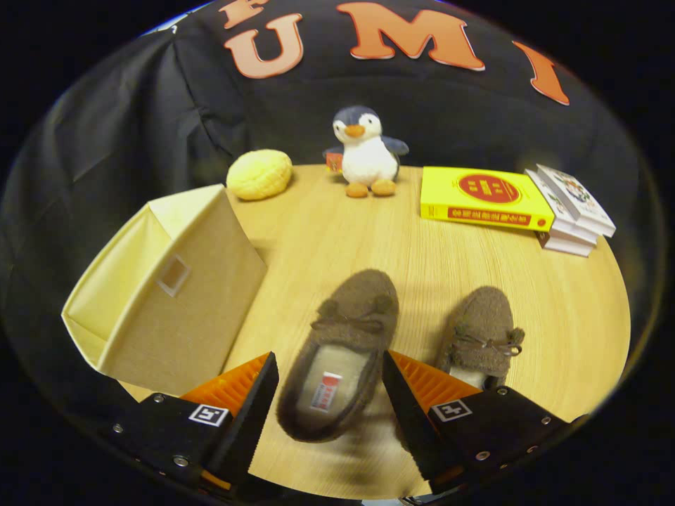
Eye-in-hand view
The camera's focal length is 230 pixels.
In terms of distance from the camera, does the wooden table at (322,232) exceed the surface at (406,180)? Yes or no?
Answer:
No
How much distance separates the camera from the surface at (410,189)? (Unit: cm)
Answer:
49.9 cm
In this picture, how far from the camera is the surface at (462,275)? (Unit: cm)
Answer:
32.0 cm
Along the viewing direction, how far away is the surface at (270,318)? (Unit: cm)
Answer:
31.5 cm
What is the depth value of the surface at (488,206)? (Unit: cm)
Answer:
34.5 cm
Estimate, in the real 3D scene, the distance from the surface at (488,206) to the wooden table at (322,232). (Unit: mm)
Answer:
319 mm
